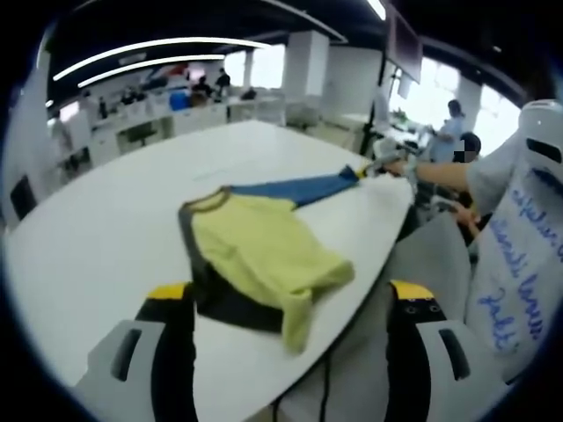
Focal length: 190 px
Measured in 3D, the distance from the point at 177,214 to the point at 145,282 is 8 inches.
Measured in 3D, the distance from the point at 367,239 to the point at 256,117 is 90 inches.
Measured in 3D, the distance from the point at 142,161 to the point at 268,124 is 34 inches.
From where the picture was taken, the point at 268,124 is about 48 inches away.
